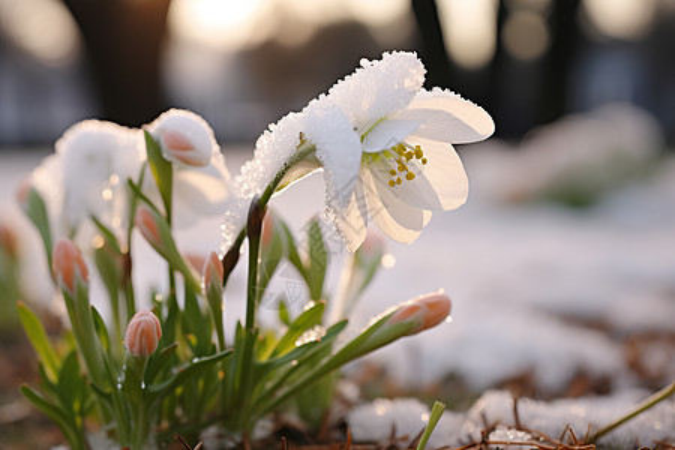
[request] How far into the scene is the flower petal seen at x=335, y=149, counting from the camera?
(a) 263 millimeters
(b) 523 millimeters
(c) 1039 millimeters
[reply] a
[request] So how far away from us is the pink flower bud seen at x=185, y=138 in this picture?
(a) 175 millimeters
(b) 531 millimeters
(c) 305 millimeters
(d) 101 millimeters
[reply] c
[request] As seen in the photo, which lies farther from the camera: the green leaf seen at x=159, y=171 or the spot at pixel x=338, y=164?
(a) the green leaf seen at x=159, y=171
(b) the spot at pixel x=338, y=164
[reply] a
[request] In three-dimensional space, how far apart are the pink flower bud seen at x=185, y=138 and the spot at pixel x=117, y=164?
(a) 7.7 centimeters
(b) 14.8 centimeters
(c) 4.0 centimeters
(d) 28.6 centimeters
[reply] c
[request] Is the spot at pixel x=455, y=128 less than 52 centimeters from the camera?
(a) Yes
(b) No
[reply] a
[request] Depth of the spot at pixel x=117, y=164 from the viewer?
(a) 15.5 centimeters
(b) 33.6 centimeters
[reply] b
